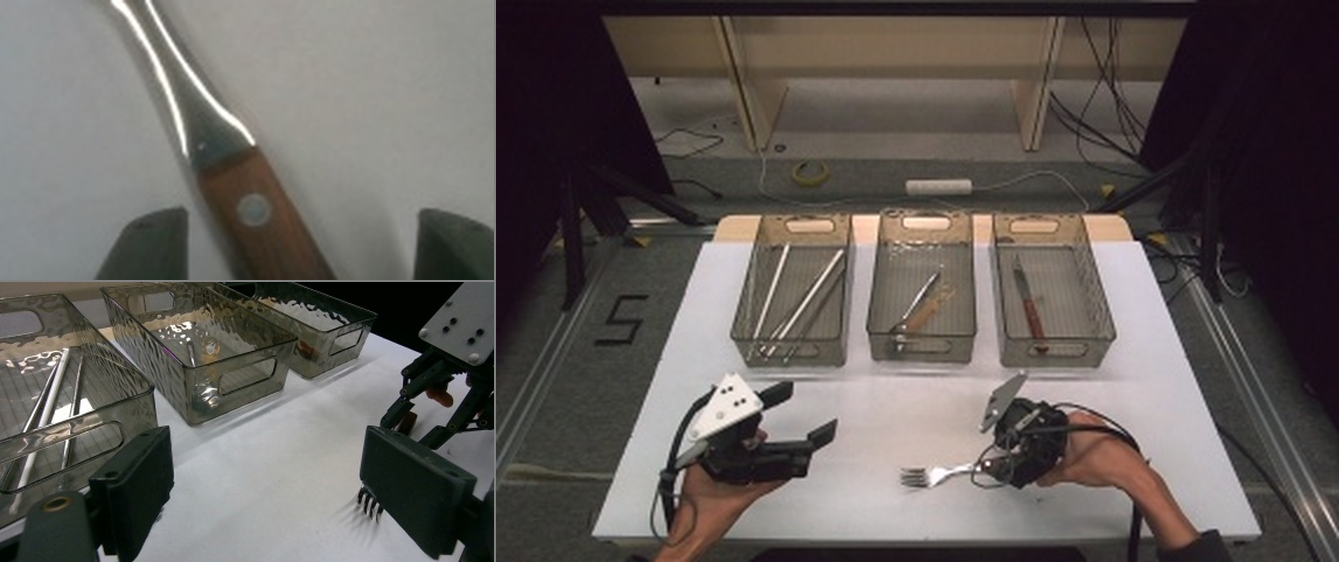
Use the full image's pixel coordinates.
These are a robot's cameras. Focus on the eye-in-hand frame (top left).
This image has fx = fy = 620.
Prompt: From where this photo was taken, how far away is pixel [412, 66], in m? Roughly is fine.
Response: 0.12

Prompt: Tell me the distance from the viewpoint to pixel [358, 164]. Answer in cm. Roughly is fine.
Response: 12

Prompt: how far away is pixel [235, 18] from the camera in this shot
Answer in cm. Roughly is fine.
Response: 13

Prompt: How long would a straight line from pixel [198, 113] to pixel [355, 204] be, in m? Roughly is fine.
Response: 0.03

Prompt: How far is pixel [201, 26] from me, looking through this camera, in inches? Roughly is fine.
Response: 5

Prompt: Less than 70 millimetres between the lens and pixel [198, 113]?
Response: no

